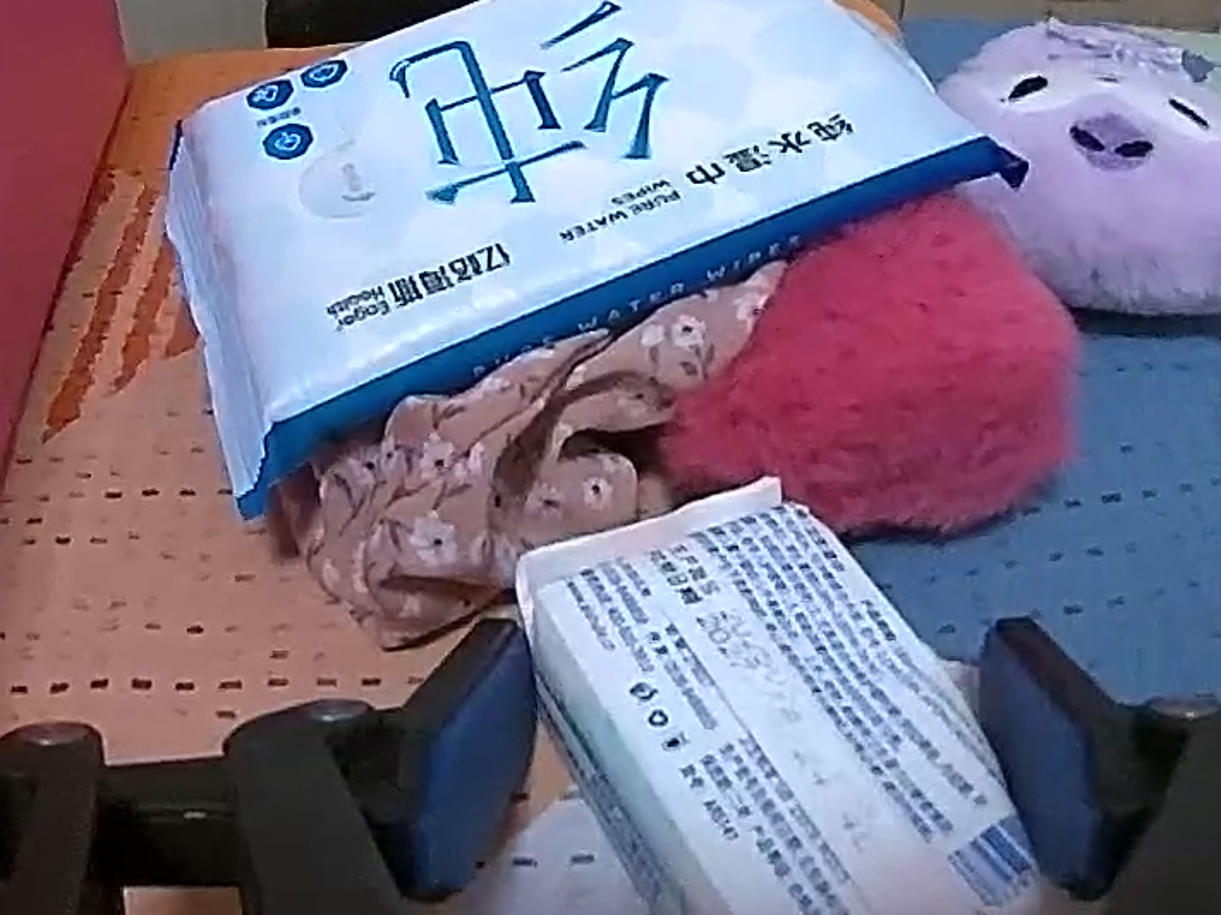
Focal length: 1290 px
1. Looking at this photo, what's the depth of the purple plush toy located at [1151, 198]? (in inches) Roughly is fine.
9in.
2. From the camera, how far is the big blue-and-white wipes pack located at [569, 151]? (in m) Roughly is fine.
0.19m.
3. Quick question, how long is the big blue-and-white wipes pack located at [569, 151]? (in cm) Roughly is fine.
12cm.
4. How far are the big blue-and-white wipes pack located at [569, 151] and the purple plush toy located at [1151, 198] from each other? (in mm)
101mm.
